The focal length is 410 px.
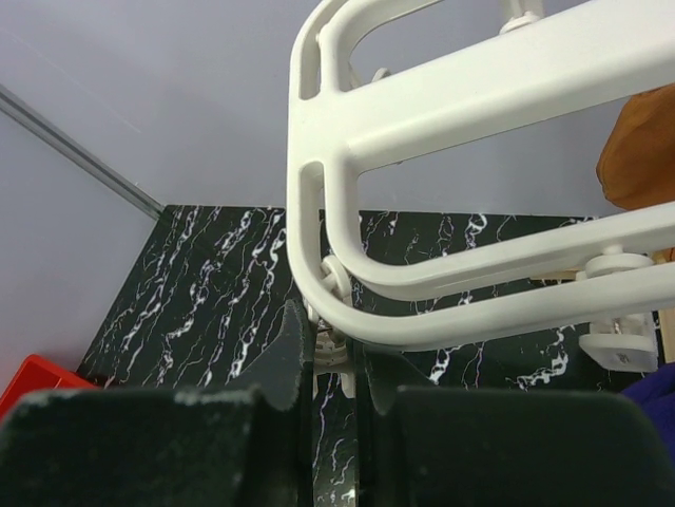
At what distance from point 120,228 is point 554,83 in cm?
100.1

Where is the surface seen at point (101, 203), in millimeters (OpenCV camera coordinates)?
(-521, -119, 889)

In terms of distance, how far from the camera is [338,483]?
518mm

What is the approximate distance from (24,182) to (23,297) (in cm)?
21.8

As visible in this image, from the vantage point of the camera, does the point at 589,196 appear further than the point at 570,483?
Yes

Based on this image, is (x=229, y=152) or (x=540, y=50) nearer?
(x=540, y=50)

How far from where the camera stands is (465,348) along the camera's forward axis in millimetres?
532

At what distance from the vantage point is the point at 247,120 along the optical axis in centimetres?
57.6

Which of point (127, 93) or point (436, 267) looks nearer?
point (436, 267)

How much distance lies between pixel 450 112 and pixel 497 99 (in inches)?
0.45

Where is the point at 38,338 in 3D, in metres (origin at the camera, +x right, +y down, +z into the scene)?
(-0.599, 0.159, 0.806)

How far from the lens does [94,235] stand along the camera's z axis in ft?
2.89

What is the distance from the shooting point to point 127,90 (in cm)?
59.4

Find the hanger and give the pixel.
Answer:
(443, 85)

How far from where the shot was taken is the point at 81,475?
0.098 ft

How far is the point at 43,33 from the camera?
1.768 ft

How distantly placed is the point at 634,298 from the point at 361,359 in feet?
0.19

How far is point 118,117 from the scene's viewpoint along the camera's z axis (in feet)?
2.21
